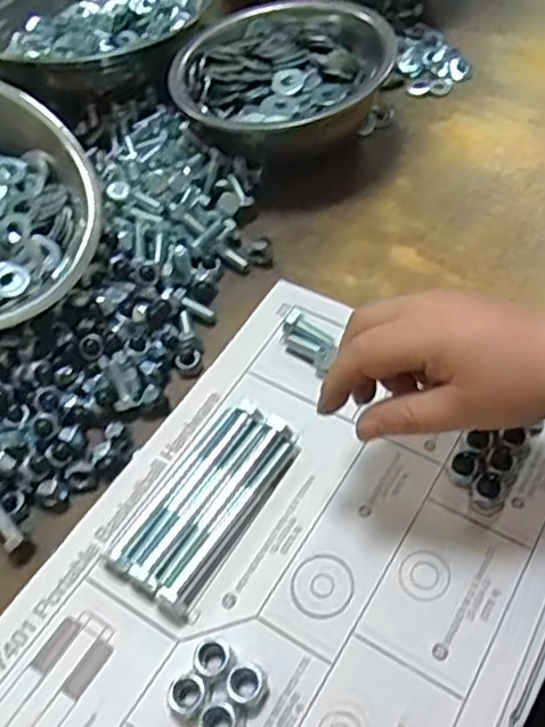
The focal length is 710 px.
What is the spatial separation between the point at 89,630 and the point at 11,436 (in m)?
0.13

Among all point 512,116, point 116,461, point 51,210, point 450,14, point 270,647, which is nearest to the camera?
point 270,647

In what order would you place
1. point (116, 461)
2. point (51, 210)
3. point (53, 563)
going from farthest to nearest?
point (51, 210), point (116, 461), point (53, 563)

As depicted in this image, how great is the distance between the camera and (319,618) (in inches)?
13.36

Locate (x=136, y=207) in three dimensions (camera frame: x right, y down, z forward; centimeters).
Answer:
(-9.8, -11.3, 51.4)

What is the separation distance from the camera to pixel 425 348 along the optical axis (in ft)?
0.98

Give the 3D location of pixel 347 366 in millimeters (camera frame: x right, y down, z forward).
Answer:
(34, 2, 316)

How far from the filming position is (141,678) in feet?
1.09

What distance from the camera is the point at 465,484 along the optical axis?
369 millimetres

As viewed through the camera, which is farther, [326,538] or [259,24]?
[259,24]

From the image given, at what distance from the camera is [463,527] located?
35.7cm

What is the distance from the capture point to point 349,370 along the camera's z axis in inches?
12.46

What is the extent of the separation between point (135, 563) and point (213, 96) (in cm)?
38.9

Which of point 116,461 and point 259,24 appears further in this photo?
point 259,24

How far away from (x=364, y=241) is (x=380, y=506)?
0.742 ft

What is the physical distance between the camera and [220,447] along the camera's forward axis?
0.39 m

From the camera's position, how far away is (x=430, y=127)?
0.59 metres

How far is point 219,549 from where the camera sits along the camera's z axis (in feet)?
1.19

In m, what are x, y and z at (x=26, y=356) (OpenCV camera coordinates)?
(-0.151, -0.004, 0.438)

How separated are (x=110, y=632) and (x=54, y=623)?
0.095 feet

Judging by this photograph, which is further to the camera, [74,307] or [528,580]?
[74,307]

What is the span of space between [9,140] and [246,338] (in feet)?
0.70

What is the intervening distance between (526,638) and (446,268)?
262 mm
